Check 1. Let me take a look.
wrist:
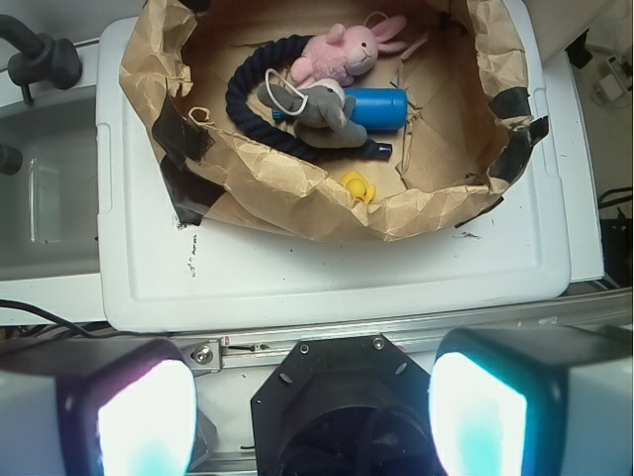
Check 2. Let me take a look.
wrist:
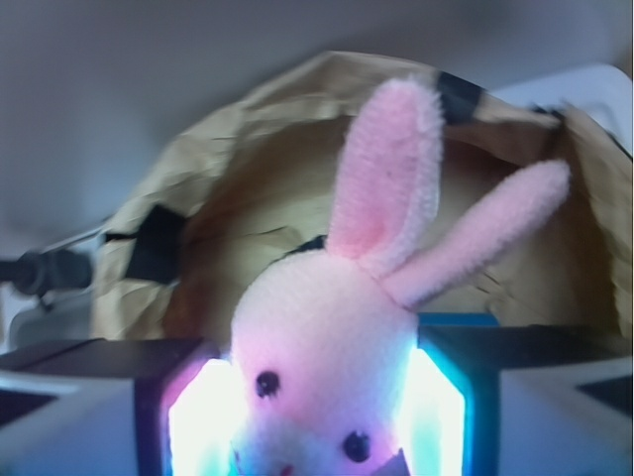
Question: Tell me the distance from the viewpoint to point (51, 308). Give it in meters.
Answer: 0.287

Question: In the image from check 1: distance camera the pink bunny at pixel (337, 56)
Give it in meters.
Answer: 0.266

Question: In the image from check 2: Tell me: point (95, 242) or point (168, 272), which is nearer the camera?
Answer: point (168, 272)

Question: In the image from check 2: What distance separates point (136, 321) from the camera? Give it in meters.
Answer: 0.138

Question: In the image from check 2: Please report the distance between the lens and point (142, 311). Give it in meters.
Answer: 0.140

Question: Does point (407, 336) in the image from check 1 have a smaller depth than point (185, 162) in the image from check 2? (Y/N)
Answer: N

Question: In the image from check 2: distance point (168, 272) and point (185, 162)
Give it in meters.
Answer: 0.052

